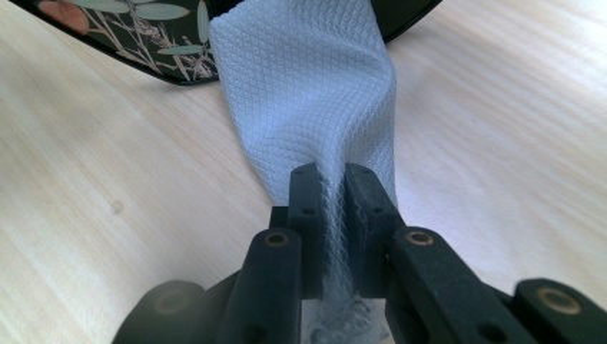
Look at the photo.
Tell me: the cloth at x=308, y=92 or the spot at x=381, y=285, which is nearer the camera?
The spot at x=381, y=285
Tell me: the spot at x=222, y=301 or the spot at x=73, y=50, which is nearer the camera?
The spot at x=222, y=301
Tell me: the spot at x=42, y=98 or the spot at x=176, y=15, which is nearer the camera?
The spot at x=176, y=15
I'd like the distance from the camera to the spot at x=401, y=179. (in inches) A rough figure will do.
5 inches
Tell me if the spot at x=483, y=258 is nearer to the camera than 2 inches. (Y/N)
N
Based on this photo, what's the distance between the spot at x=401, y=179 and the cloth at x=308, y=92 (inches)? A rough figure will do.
2 inches
